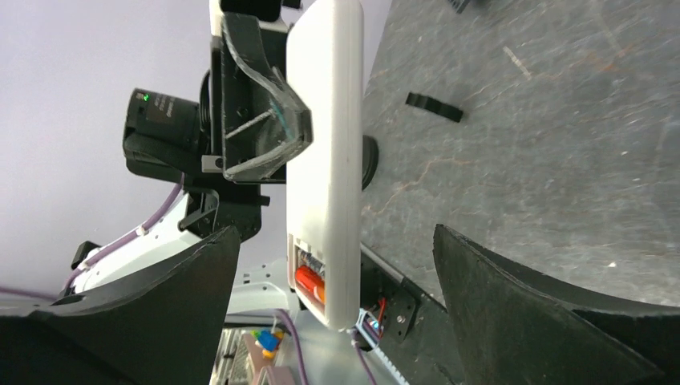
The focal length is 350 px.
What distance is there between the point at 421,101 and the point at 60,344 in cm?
44.9

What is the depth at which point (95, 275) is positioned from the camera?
1.219 feet

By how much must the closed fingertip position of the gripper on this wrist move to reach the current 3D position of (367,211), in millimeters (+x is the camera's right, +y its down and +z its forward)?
(56, 17, 492)

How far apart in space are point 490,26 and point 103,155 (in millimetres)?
675

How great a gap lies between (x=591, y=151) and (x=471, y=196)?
0.459 ft

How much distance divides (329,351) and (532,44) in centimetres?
58.8

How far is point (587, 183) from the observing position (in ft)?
1.042

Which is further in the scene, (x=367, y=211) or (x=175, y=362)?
(x=367, y=211)

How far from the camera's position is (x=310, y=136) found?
14.1 cm

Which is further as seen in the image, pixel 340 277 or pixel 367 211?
pixel 367 211

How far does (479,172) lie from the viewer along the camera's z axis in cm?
43.2

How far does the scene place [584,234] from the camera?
31.1cm

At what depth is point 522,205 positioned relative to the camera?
37.1 cm

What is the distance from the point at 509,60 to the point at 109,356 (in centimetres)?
48.1

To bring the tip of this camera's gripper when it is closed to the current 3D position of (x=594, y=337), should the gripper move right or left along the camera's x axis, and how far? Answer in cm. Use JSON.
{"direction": "right", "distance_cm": 4.3}

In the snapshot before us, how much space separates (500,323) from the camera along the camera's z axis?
3.41 inches

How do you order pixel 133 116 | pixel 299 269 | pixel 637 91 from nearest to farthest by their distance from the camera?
pixel 299 269
pixel 133 116
pixel 637 91

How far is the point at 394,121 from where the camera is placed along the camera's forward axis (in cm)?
61.9

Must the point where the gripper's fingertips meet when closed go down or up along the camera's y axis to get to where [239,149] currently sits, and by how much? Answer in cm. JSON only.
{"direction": "up", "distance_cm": 4.3}

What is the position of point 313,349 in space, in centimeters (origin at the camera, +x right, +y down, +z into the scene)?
(-5.0, 32.1, 70.9)

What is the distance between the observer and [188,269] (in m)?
0.099

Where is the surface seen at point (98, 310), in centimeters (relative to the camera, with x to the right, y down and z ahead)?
(-4.4, 2.2, 6.4)

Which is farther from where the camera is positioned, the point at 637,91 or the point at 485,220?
the point at 485,220

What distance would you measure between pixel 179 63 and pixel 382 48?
39.9cm

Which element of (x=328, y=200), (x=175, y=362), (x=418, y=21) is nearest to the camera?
(x=175, y=362)

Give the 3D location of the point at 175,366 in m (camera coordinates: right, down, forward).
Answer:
(-0.043, 0.046, 0.091)

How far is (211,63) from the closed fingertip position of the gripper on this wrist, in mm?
146
